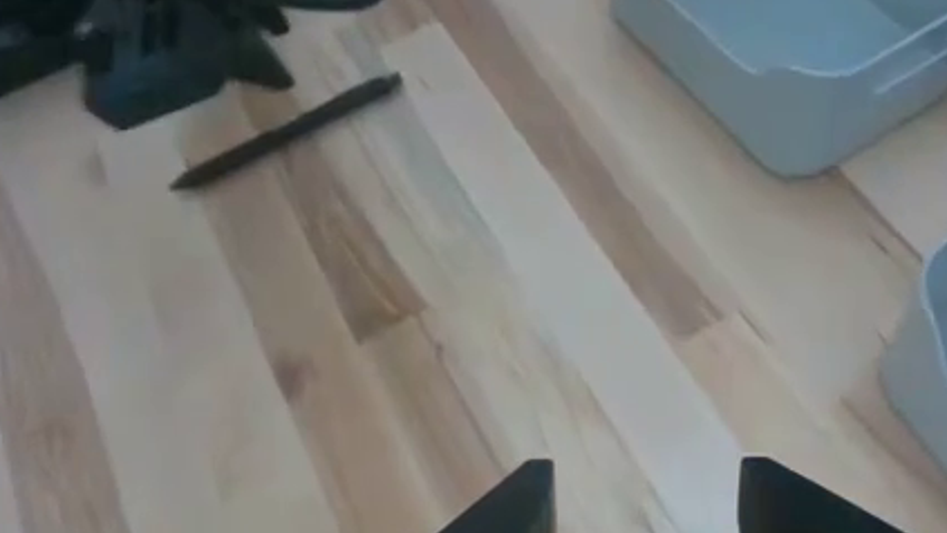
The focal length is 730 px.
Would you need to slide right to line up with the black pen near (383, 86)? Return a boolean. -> False
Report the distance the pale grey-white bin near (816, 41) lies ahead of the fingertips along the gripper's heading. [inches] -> 14.1
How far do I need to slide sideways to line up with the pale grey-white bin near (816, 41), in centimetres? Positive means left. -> -12.5
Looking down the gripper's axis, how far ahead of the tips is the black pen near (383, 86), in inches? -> 14.3
